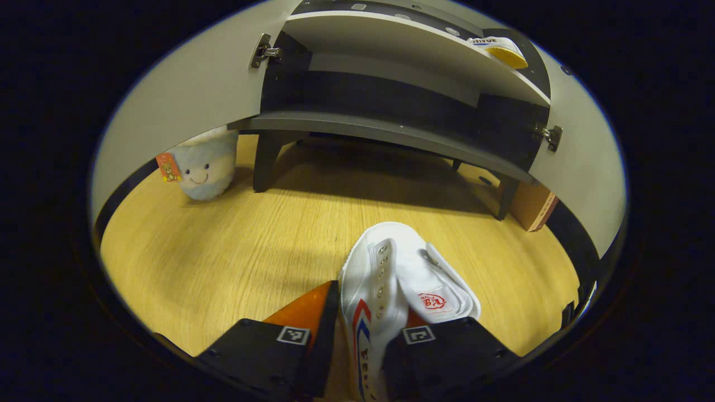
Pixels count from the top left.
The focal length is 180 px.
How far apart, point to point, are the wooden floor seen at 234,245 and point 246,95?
19.6 centimetres

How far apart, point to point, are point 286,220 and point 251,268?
8.7 centimetres

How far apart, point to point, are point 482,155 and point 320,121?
22.3 centimetres

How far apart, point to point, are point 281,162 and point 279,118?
20.6 centimetres

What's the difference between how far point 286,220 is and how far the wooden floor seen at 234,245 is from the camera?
5.1 centimetres

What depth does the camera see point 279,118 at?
16.1 centimetres

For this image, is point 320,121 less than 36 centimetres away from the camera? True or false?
True

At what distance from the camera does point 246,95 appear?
13.3 centimetres

